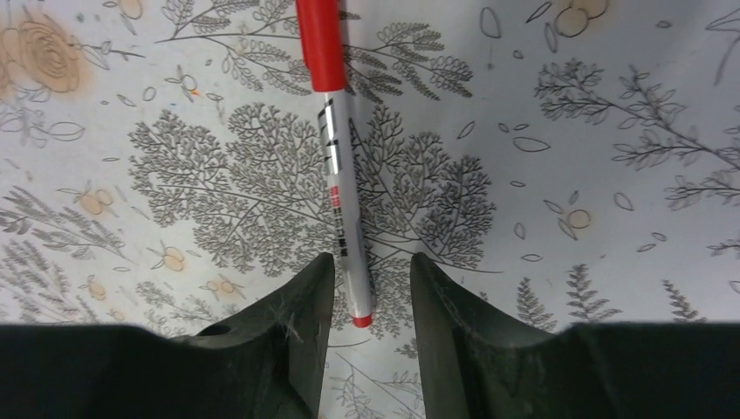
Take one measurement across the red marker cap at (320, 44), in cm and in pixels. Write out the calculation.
Physical span ~ 1.2 cm
Edges: (302, 47), (342, 42)
Span in pixels = sqrt((342 - 302)**2 + (47 - 42)**2) = 40 px
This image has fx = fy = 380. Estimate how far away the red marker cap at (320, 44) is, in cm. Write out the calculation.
Depth = focal length * physical span / span in pixels = 380 * 1.2 / 40 = 11.4 cm
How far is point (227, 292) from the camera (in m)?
0.189
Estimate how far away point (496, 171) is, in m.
0.127
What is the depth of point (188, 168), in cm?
15.8
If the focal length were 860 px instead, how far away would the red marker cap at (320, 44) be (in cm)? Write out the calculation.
Depth = focal length * physical span / span in pixels = 860 * 1.2 / 40 = 25.8 cm
